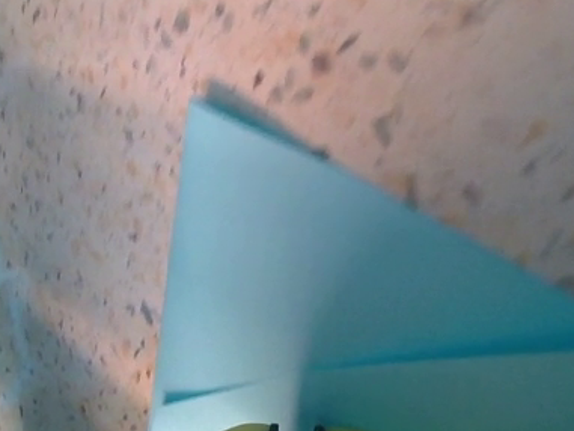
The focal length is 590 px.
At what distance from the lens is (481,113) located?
0.065 metres

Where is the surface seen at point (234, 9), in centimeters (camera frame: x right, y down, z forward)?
(-0.8, -3.0, 8.6)

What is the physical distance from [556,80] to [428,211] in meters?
0.021

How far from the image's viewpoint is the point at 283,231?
0.292 feet

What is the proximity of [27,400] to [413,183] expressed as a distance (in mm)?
156

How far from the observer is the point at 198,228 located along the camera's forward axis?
10.3cm

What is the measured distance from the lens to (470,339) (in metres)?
0.072

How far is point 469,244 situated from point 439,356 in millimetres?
16

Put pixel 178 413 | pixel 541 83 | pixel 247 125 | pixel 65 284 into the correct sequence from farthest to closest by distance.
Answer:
pixel 65 284
pixel 178 413
pixel 247 125
pixel 541 83

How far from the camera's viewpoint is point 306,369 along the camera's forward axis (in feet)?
0.306

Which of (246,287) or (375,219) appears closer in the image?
(375,219)

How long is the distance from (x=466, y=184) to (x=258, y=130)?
33 mm

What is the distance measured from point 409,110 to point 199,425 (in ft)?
0.260

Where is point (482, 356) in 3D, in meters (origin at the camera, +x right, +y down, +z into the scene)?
(0.024, 0.017, 0.071)

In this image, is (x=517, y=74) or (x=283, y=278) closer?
(x=517, y=74)

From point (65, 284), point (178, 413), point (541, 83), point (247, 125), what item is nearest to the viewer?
point (541, 83)

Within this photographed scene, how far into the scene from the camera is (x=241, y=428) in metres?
0.085

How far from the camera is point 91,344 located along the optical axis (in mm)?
142

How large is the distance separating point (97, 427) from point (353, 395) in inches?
3.56

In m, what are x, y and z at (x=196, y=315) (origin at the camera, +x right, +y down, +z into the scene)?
(-0.017, 0.019, 0.109)

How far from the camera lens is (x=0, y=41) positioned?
0.139 m

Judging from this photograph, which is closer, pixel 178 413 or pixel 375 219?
pixel 375 219

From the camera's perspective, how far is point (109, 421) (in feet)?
0.473
